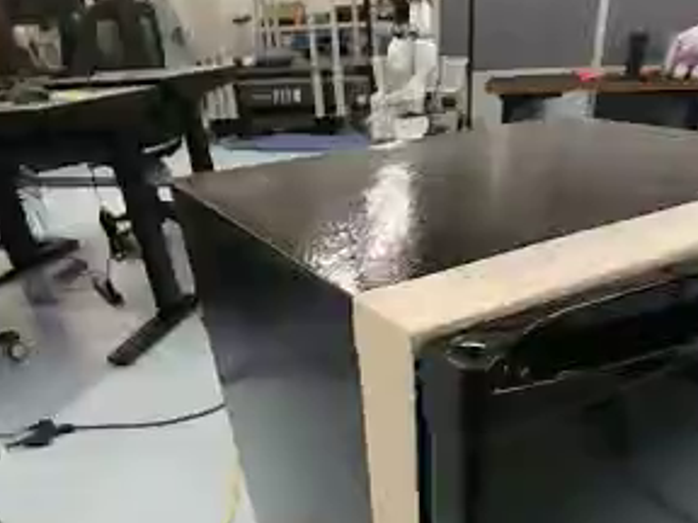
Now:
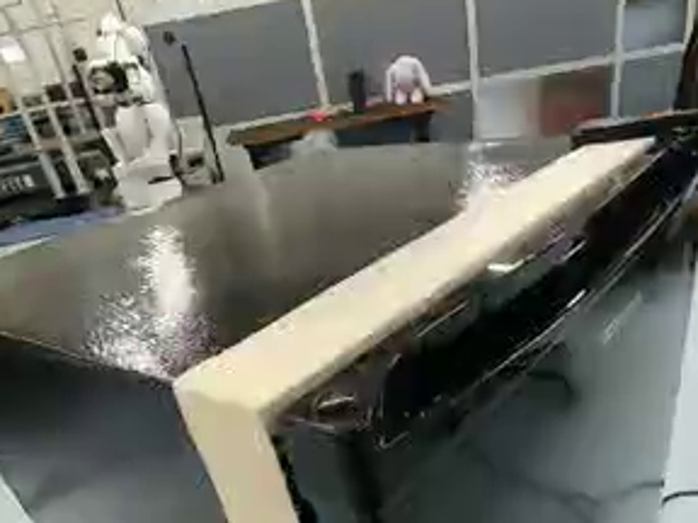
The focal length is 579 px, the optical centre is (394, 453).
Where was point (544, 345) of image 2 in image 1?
[696, 352]
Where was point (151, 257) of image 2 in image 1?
[381, 187]
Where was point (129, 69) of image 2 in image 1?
[413, 1]
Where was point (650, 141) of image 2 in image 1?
out of view
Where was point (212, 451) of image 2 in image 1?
[368, 360]
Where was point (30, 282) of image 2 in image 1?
[275, 190]
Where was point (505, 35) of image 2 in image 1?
out of view
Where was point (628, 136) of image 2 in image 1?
out of view
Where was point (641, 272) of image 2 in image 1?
out of view
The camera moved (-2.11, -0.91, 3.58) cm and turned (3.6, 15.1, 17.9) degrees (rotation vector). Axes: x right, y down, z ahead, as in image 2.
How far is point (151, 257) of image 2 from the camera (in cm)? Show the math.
Same point in image 1: (381, 187)
Lens distortion: small
With the camera's turn undone = (381, 187) rotated by (-3.6, -15.1, -17.9) degrees = (148, 257)
Shift in x = 148 - 151 = -3 px, too small to triangulate
Estimated depth ~ 35.4 cm
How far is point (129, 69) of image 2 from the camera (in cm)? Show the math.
Same point in image 1: (413, 1)
Lens distortion: small
With the camera's turn undone = (413, 1) rotated by (-3.6, -15.1, -17.9) degrees = (125, 72)
Shift in x = 125 - 129 = -4 px, too small to triangulate
Estimated depth ~ 222.2 cm
